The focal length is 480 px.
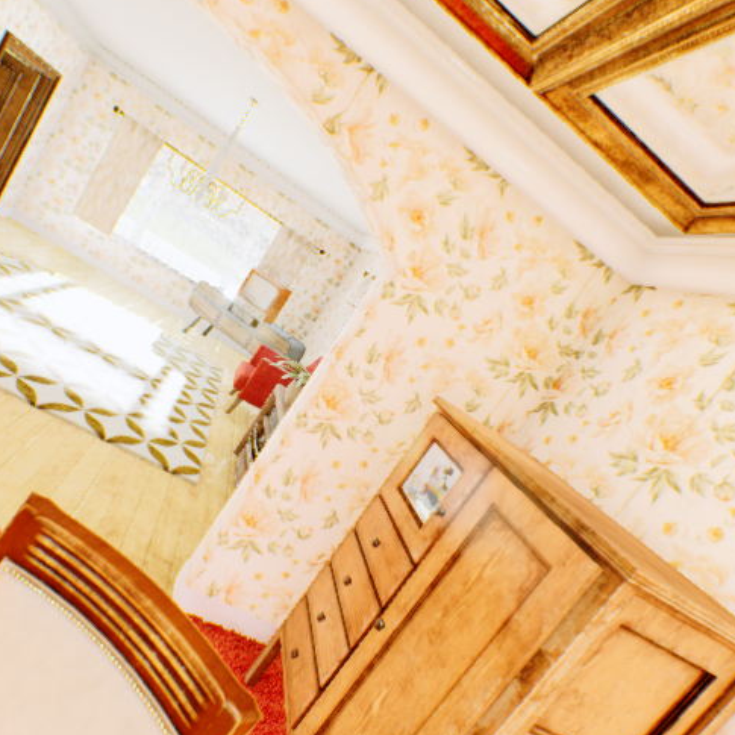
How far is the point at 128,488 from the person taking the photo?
3432 mm

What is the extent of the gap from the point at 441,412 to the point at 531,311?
83cm

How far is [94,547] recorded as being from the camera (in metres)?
1.03

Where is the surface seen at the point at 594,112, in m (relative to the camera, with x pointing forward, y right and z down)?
(1.97, 0.87, -0.98)

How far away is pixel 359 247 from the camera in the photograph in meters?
9.37

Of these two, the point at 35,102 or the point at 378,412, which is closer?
the point at 378,412

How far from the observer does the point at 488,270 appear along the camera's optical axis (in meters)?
2.62

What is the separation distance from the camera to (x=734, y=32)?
1354 mm

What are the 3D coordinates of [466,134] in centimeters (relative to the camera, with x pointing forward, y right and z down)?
(237, 46, -111)

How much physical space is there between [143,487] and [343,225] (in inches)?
265

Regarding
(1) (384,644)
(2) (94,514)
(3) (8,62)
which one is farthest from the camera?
(3) (8,62)

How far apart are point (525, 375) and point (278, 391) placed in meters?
2.72

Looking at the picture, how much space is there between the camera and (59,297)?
5.94 m

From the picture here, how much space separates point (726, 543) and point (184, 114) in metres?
9.13

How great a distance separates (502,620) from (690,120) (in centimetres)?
176

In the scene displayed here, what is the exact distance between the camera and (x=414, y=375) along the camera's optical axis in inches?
106

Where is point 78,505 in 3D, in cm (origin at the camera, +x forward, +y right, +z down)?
(296, -187, 89)

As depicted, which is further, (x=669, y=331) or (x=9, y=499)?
(x=9, y=499)

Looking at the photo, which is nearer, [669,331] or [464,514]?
[464,514]

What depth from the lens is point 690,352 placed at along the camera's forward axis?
7.42 ft

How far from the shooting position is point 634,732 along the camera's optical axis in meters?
1.47

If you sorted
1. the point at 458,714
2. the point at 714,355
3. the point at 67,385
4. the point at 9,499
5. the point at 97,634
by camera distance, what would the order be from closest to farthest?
1. the point at 97,634
2. the point at 458,714
3. the point at 714,355
4. the point at 9,499
5. the point at 67,385

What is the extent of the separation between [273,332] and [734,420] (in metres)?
6.65
